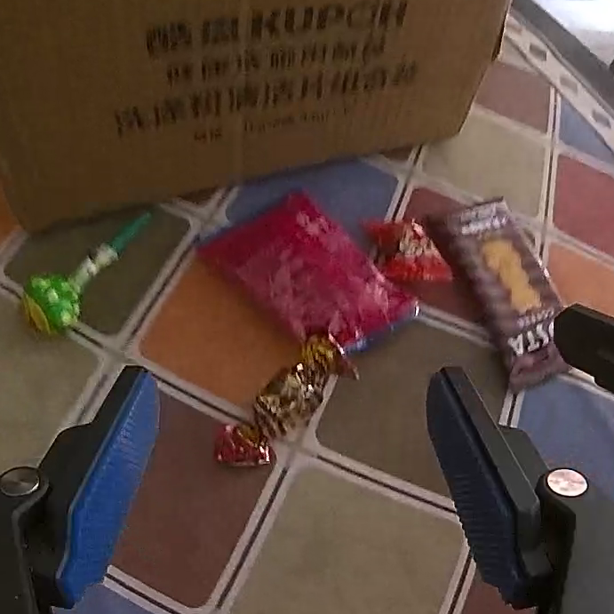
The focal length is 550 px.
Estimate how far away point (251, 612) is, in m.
0.152
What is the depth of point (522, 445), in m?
0.081
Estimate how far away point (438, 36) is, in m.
0.221
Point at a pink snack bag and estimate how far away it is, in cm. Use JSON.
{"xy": [291, 256], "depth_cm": 22.1}
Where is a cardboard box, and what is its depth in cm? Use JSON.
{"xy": [172, 3], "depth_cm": 16.8}
